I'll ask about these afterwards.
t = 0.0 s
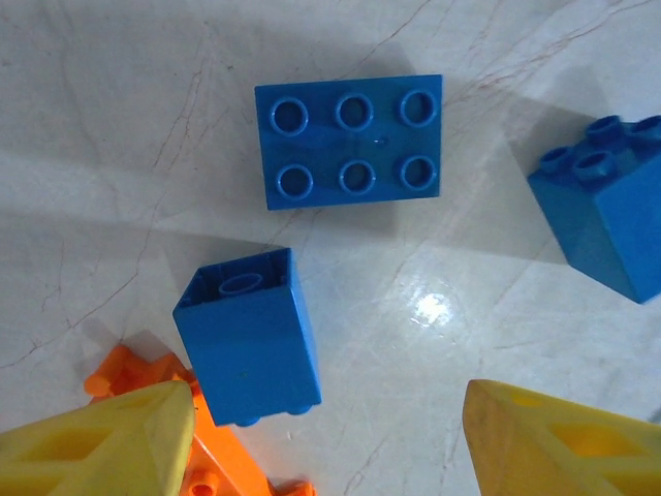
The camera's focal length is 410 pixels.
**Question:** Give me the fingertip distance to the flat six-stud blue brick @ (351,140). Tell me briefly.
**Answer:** 2.5 inches away.

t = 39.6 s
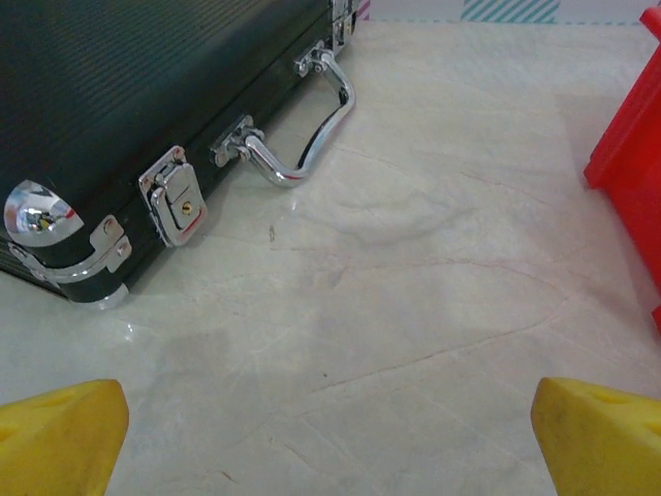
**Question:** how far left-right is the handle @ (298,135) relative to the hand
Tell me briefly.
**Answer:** About 0.6 inches to the left.

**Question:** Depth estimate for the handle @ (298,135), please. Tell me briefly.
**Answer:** Approximately 9.9 inches.

